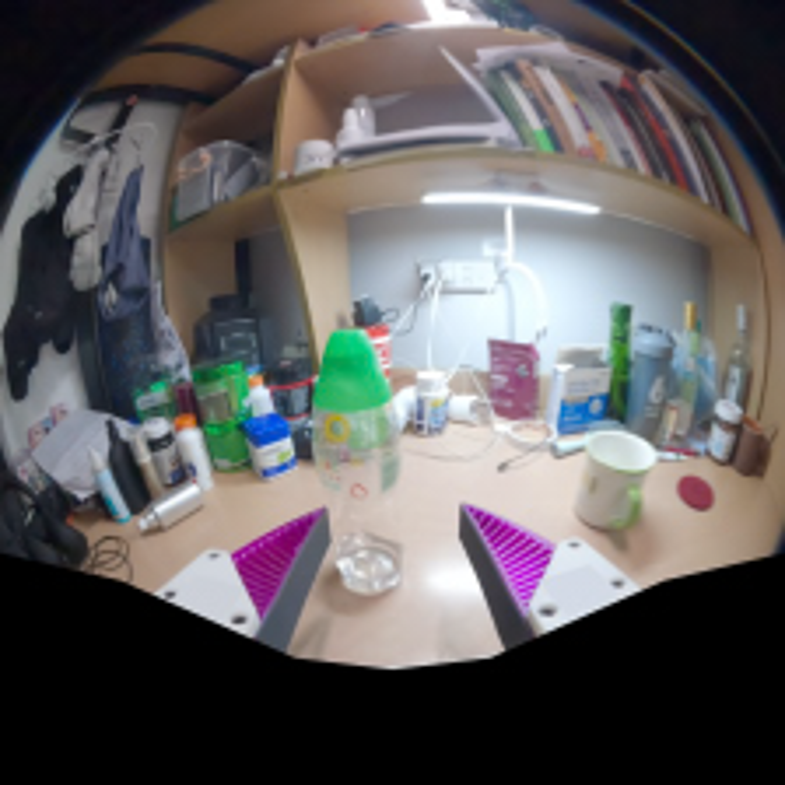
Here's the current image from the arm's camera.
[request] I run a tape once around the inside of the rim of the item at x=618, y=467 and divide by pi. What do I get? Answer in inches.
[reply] 3.5 inches
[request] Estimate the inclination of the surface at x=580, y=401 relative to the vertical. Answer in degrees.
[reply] 1°
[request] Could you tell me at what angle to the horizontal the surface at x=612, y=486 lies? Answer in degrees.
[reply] 87°
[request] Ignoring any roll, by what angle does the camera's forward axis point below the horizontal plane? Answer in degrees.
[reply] 18°
